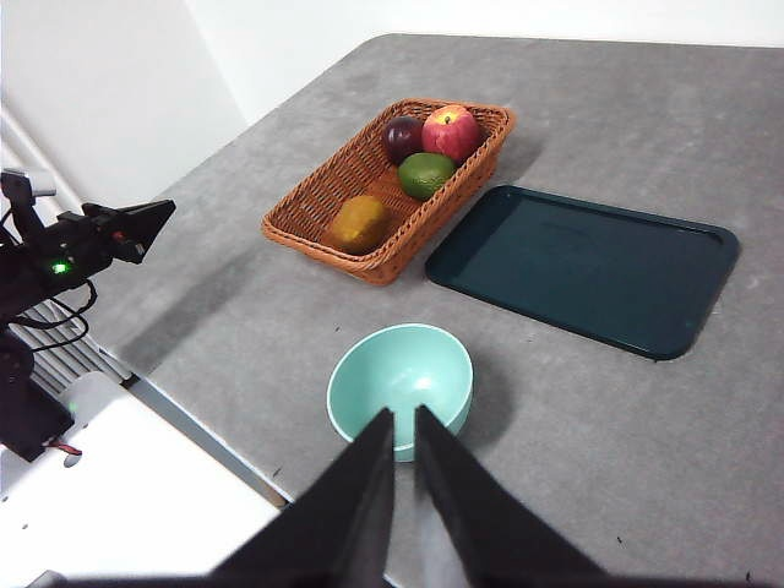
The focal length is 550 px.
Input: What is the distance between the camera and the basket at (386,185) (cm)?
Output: 71.5 centimetres
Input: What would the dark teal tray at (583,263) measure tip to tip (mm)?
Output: 269 millimetres
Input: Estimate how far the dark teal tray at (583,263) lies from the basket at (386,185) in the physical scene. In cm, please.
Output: 28.6 centimetres
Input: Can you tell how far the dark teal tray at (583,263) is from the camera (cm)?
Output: 54.0 centimetres
